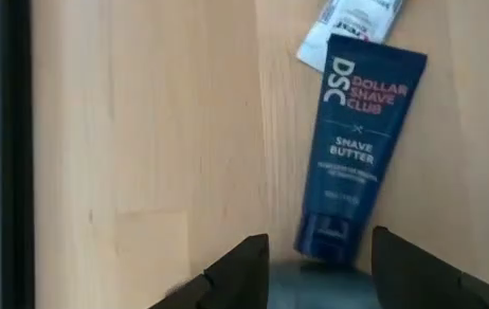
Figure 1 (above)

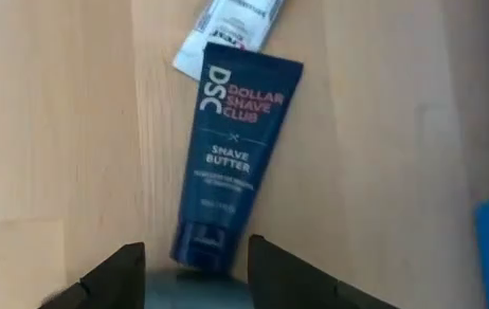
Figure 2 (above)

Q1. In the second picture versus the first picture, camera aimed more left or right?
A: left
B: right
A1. B

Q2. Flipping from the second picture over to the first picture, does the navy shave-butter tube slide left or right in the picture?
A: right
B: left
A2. A

